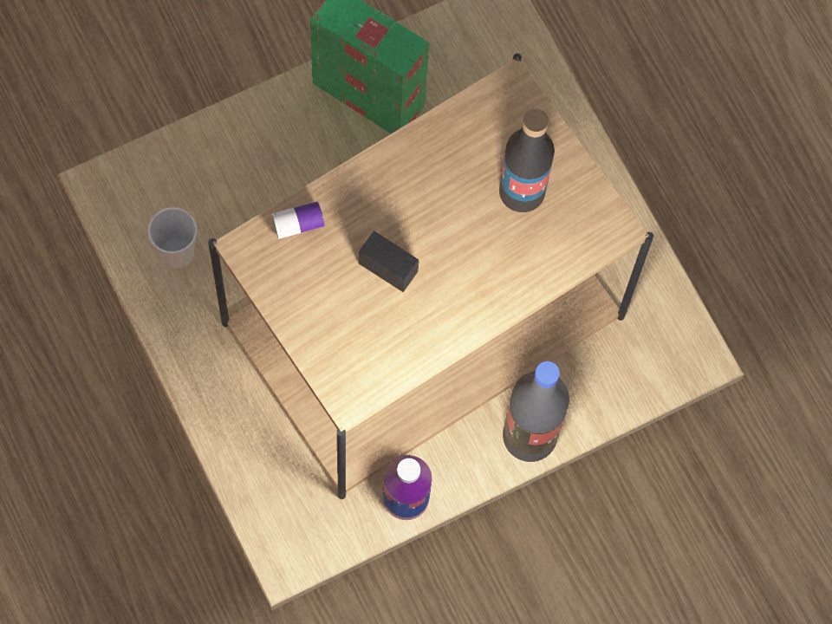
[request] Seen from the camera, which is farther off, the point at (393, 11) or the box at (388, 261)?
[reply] The point at (393, 11)
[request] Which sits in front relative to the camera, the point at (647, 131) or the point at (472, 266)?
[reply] The point at (472, 266)
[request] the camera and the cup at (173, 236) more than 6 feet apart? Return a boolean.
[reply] True
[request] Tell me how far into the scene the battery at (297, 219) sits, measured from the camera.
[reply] 9.6 feet
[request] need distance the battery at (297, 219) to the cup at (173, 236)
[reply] 1.4 feet
